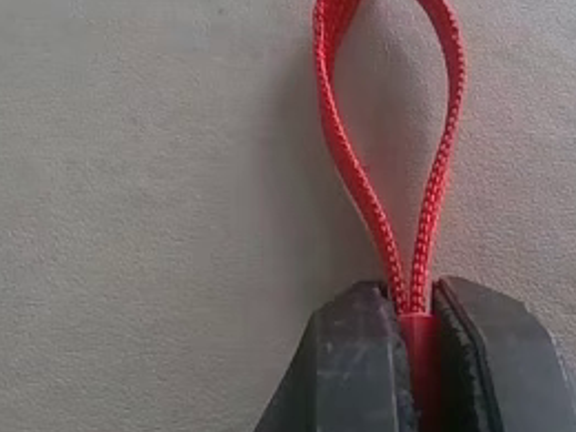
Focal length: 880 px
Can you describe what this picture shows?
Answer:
A looped red cord with a red end piece is held between two dark gripper fingers above a plain greyish-beige surface.
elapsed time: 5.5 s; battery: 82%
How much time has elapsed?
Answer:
5.5 s
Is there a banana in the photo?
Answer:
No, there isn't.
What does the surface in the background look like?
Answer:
Plain, greyish-beige, slightly textured
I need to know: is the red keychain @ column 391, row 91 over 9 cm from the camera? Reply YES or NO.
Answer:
YES
